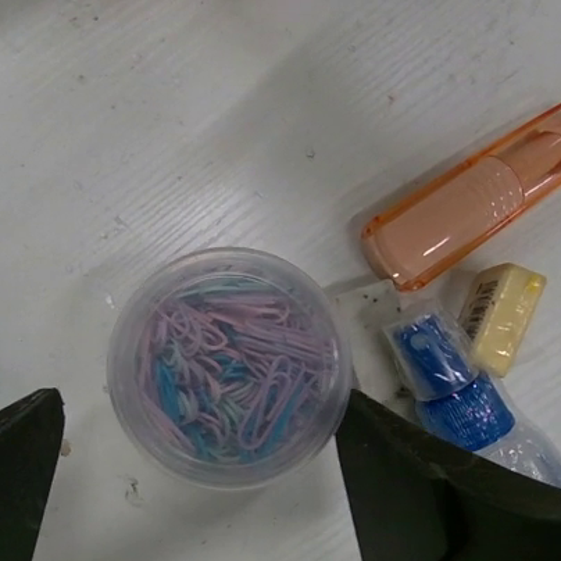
Query: Hand placement for shoving the little yellow block @ (503, 317) away from the gripper: left or right side of it, from the camera's view?
(A) left
(B) right
Result: (A) left
Query: If the little yellow block @ (503, 317) slid straight away from the gripper, which way would it move across this image, right or left?
(A) left
(B) right
Result: (B) right
